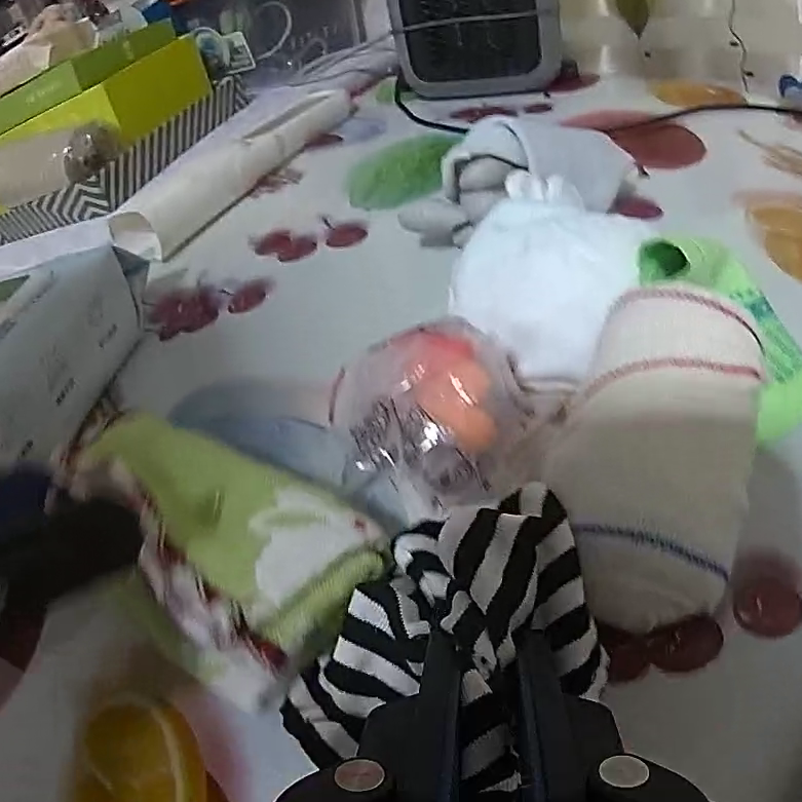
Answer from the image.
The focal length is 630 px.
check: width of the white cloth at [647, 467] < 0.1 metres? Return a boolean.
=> true
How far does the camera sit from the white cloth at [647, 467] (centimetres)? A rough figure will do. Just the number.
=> 13
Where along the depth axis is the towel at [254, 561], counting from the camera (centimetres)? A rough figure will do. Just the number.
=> 14
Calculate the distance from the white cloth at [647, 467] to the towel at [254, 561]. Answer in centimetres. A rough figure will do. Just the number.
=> 9
